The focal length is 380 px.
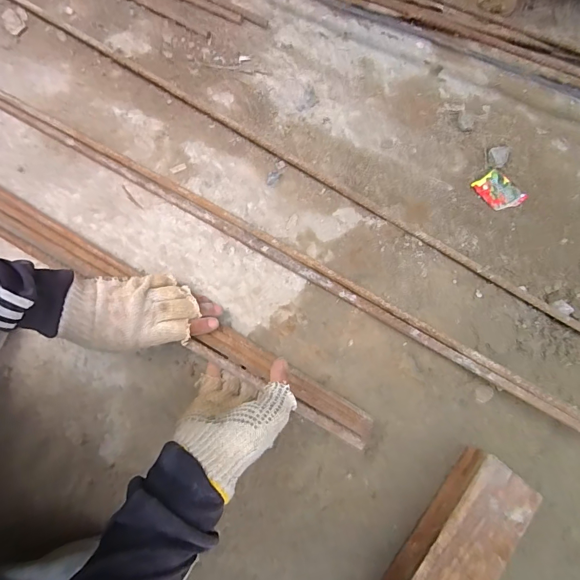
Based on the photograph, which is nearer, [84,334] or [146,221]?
[84,334]

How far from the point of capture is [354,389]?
0.48 metres

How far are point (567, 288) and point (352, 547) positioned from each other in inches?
17.40

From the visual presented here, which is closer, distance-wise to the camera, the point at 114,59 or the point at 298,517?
the point at 298,517

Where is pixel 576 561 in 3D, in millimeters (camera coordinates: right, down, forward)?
(347, 329, 465)

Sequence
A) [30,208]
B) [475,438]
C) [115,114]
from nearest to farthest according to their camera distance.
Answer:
[475,438], [30,208], [115,114]

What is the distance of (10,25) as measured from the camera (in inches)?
25.89

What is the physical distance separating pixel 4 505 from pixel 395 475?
1.580 ft

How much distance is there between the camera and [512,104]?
0.60 meters

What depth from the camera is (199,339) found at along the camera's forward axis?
18.14 inches

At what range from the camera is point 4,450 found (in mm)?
485

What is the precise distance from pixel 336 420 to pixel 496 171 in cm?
43.8

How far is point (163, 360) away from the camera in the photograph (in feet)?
1.64

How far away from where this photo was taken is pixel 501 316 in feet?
1.70

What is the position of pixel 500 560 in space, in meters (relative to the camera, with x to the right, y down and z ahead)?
(0.223, 0.287, 0.407)

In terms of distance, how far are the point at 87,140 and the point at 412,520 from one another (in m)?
0.67

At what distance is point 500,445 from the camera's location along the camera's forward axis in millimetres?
493

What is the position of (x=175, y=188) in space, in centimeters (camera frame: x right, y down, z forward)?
(-16.1, -14.2, 54.0)

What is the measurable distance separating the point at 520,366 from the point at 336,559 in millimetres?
338

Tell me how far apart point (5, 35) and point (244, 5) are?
405 mm

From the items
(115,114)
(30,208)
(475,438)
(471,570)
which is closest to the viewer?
(471,570)

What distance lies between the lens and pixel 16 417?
1.609 feet
